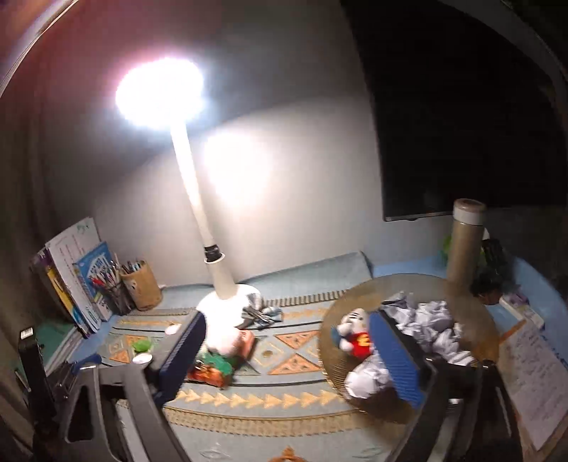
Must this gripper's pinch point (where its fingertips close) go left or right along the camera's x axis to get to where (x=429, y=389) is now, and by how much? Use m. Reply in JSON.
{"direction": "right", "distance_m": 0.048}

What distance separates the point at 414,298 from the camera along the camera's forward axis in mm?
341

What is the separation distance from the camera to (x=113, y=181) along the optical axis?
1.507 ft

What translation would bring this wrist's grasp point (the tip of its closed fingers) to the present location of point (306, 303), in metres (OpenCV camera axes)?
(0.044, 0.076, 0.333)

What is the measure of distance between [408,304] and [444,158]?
0.278 metres

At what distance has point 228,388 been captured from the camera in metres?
0.298

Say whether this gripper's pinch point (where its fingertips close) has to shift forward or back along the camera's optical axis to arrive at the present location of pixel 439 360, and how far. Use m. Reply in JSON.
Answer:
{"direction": "back", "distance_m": 0.068}

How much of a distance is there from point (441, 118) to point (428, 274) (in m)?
0.358

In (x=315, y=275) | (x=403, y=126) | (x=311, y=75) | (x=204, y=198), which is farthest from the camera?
(x=315, y=275)

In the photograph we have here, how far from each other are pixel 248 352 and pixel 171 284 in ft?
1.212

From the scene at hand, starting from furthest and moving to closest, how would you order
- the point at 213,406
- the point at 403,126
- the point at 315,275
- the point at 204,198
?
the point at 315,275
the point at 204,198
the point at 403,126
the point at 213,406

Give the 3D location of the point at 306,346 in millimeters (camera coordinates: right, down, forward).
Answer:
(35, 167, 359)

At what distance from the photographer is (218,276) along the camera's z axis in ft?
1.550

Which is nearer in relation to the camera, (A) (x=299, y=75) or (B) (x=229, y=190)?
(A) (x=299, y=75)

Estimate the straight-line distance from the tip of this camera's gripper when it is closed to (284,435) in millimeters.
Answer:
225

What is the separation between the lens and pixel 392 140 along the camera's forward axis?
0.308 meters

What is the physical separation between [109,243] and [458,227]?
92.1cm

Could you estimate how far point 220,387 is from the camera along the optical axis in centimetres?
29.6

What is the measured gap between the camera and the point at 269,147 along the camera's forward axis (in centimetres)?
42.7

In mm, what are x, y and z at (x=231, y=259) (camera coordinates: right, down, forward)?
(-138, 22, 547)

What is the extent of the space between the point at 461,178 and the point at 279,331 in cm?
47.9

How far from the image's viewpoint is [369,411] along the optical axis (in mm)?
182

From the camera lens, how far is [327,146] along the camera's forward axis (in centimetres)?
42.0

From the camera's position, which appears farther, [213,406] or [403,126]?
[403,126]

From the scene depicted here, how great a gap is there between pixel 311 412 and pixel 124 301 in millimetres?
598

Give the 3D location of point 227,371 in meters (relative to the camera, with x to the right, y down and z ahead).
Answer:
(-0.094, 0.193, 0.304)

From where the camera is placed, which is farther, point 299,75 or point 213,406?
point 299,75
